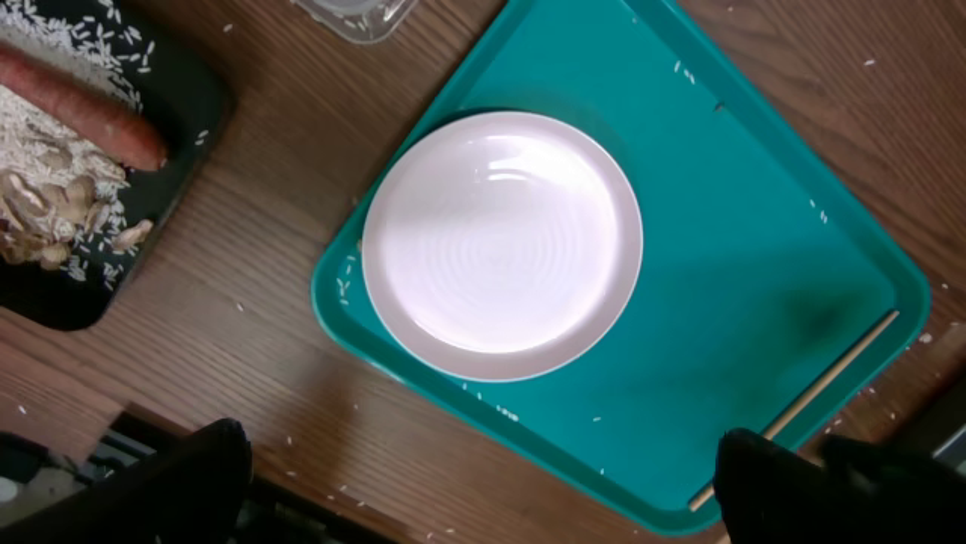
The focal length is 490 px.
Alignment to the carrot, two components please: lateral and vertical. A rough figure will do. left: 21 cm and up: 3 cm
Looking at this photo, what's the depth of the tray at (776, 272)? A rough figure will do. around 38 cm
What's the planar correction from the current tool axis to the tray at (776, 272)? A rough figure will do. right: 22 cm and down: 9 cm
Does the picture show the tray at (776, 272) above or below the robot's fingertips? above
